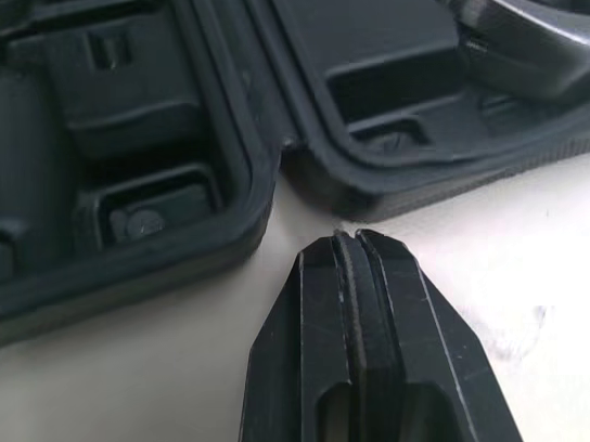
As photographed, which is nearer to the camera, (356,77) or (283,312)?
(283,312)

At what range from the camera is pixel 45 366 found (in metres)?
0.087

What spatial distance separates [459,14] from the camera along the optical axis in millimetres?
109

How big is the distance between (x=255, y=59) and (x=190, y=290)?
5.4cm

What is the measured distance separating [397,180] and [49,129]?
0.077 meters

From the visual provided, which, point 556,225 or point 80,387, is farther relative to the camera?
point 556,225

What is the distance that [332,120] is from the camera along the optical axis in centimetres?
9.0

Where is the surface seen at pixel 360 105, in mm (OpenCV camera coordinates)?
(16, -27, 100)

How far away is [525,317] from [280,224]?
0.063 m

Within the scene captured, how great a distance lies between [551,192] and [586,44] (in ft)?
0.120

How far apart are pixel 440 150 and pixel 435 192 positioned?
0.034 ft

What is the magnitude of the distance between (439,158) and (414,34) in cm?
3.2

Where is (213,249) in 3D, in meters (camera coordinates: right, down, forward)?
(-0.015, 0.005, 0.081)

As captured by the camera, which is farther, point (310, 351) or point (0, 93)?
point (0, 93)

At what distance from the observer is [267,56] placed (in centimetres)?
9.7

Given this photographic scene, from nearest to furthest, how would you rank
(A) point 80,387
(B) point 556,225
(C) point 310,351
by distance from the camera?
(C) point 310,351 → (A) point 80,387 → (B) point 556,225

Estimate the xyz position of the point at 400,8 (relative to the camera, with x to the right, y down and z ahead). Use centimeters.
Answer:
(2.6, -5.3, 10.3)

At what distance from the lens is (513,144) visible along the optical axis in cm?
9.5

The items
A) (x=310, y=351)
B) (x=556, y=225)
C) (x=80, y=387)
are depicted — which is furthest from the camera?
(x=556, y=225)

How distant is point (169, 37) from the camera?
0.099m

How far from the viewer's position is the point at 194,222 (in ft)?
0.272

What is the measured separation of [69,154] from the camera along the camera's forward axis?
0.095 metres

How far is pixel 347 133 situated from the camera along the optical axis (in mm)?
88
